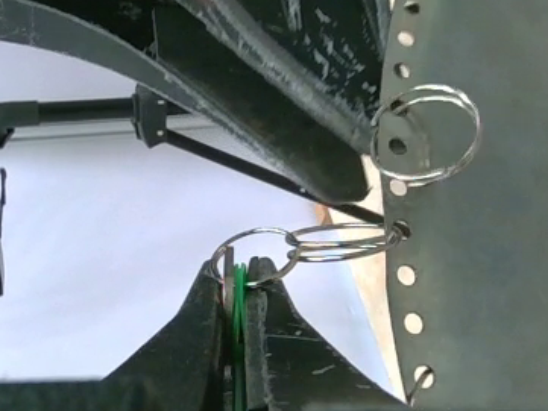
Question: What's the distance from my viewpoint to the point at [59, 9]? Answer in a sentence.
Answer: The point at [59, 9] has a depth from the camera of 6.6 inches.

Question: How far does the camera sit from the point at [354, 32]? Answer in a sentence.
Answer: The distance from the camera to the point at [354, 32] is 6.1 inches.

Question: Compared with the point at [178, 257], is the point at [337, 47] farther from the camera? Yes or no?
Answer: no

Question: Which of the point at [182, 369] and the point at [152, 290] is at the greater distance from the camera? Answer in a sentence.
Answer: Between the point at [182, 369] and the point at [152, 290], the more distant from the lens is the point at [152, 290].

Question: i need the depth for the point at [248, 21]
Answer in a sentence.
Answer: Looking through the camera, the point at [248, 21] is about 5.6 inches away.

Question: How far are the point at [178, 257] and the point at [248, 21] from each other? Answer in a sentence.
Answer: The direct distance between the point at [178, 257] and the point at [248, 21] works out to 30.9 inches.

Question: Estimate how far the point at [354, 32] lies from the point at [59, 9] in the physical scene. Answer in a sentence.
Answer: As the crow flies, the point at [59, 9] to the point at [354, 32] is 3.0 inches.

